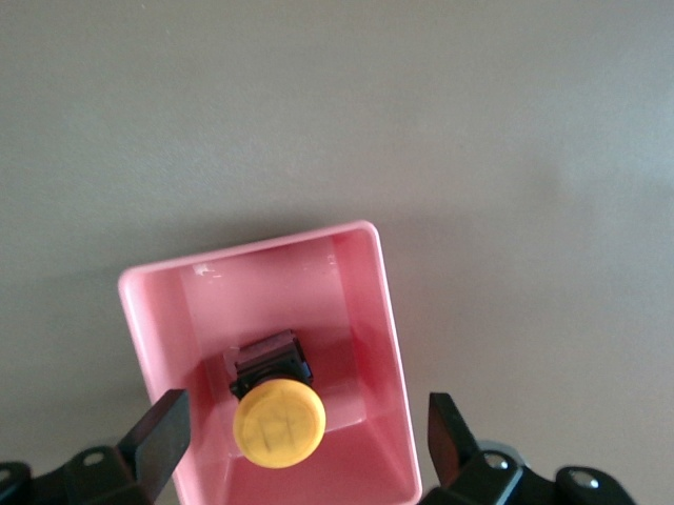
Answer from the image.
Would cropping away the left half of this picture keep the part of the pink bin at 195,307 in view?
No
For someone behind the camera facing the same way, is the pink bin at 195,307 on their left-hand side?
Yes
